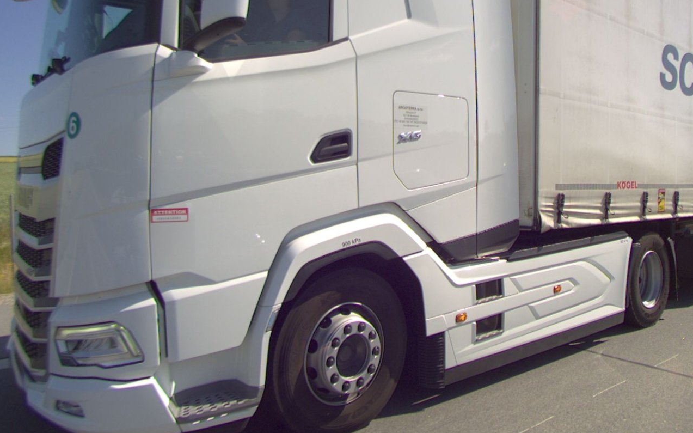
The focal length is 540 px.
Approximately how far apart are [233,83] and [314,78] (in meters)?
0.44

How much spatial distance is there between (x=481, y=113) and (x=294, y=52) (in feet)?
5.07

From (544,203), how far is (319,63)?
7.86 feet

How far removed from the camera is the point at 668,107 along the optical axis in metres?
5.57

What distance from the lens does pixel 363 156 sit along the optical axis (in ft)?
10.6

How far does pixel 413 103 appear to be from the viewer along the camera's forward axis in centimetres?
344

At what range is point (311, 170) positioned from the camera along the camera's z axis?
3.05 metres

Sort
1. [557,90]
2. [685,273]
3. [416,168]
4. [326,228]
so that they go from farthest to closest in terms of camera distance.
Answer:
[685,273] → [557,90] → [416,168] → [326,228]

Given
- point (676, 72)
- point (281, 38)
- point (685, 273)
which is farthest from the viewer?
point (685, 273)

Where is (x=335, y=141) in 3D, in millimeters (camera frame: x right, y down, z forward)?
(-62, -419, 3112)

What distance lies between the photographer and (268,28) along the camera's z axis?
2.87 m

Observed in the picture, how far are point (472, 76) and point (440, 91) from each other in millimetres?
353

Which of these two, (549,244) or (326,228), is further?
(549,244)

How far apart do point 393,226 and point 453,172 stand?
638 millimetres

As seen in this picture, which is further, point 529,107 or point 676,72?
point 676,72

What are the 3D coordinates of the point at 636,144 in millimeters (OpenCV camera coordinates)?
(2888, -684, 5179)

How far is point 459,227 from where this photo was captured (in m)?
3.71

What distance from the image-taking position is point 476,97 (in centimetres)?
383

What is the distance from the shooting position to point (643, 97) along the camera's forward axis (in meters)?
5.24

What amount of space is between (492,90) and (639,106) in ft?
7.26

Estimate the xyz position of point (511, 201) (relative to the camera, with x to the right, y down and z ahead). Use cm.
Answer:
(129, -11, 413)

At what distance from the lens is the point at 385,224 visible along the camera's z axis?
344cm

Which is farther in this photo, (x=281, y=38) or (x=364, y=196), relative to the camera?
(x=364, y=196)
